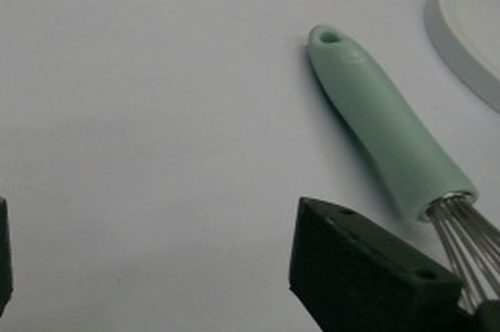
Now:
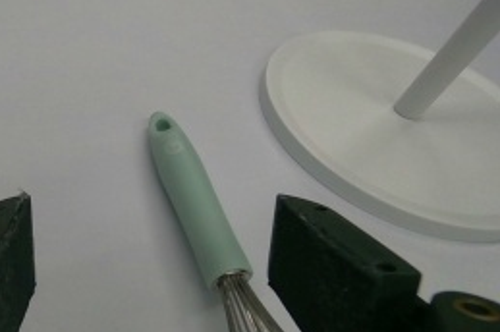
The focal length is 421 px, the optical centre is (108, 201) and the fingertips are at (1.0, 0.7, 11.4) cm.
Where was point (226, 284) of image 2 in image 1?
[439, 211]
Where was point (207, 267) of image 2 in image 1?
[405, 193]
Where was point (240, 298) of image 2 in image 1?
[461, 225]
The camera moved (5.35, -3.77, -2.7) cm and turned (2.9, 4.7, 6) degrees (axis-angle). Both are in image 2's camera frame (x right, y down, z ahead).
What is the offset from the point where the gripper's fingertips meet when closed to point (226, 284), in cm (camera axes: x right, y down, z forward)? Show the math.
Same point in image 1: (439, 211)
Lens distortion: small
Without the rotation = (439, 211) rotated by (-2.9, -4.7, -6) degrees = (387, 200)
Parallax in x = 387 - 226 = 161 px
Pixels from centre = 387 - 108 = 279 px
Depth = (focal length * move right - pixels from centre * move ahead) / parallax = (421 * 5.35 - 279 * (-2.7)) / 161 = (2252.35 - (-753.3)) / 161 = 3005.65 / 161 = 18.7 cm
Right of the camera = (x - centre x) * depth / focal length = (226 - 108) * 18.7 / 421 = 5.2 cm
Down from the camera = (y - centre y) * depth / focal length = (284 - 201) * 18.7 / 421 = 3.7 cm
From the fingertips = (right, down, depth) - fingertips = (5.2, 3.7, 18.7) - (1.0, 0.7, 11.4) = (4.2, 3.0, 7.3) cm
If I closed now, would that point be between the fingertips? no
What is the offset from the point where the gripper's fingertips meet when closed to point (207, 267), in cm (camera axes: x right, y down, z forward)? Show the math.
Same point in image 1: (405, 193)
Lens distortion: small
Without the rotation = (405, 193) rotated by (-2.9, -4.7, -6) degrees = (354, 187)
Parallax in x = 354 - 207 = 147 px
Pixels from centre = 354 - 108 = 246 px
Depth = (focal length * move right - pixels from centre * move ahead) / parallax = (421 * 5.35 - 246 * (-2.7)) / 147 = (2252.35 - (-664.2)) / 147 = 2916.55 / 147 = 19.8 cm
Right of the camera = (x - centre x) * depth / focal length = (207 - 108) * 19.8 / 421 = 4.7 cm
Down from the camera = (y - centre y) * depth / focal length = (267 - 201) * 19.8 / 421 = 3.1 cm
From the fingertips = (right, down, depth) - fingertips = (4.7, 3.1, 19.8) - (1.0, 0.7, 11.4) = (3.7, 2.4, 8.4) cm
If I closed now, would that point be between the fingertips? no
